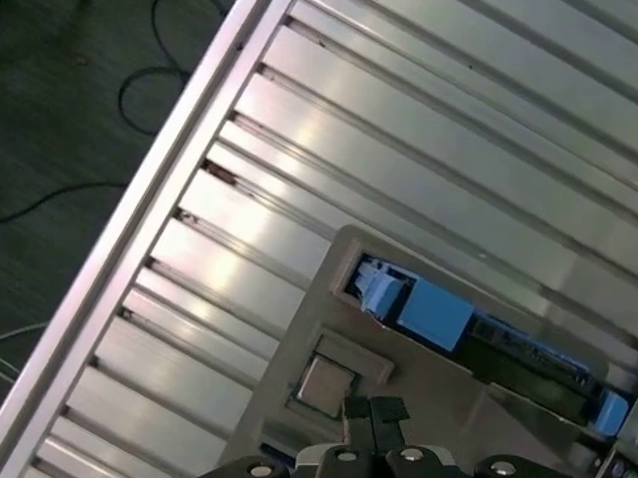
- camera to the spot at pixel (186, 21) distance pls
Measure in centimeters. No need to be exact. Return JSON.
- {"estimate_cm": 120}
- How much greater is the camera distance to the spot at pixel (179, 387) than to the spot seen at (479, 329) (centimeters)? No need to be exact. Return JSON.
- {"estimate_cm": 16}
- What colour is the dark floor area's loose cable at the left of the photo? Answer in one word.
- Black
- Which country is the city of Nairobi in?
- Kenya
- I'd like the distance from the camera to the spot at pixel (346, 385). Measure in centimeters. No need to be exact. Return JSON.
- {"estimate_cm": 36}
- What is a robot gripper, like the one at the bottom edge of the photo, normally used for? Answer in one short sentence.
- It is used to grasp and move objects.
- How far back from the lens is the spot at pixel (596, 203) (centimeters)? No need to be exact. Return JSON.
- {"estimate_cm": 37}
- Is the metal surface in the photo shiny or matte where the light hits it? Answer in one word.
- Shiny
